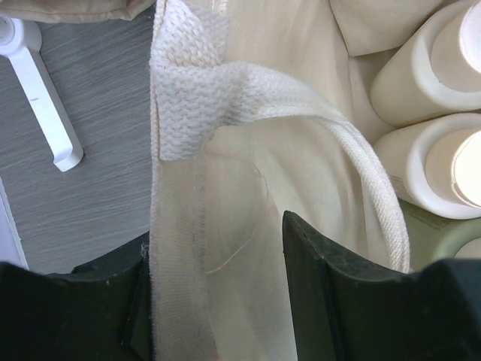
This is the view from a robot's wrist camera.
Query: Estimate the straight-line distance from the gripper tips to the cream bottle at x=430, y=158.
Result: approx. 5.2 inches
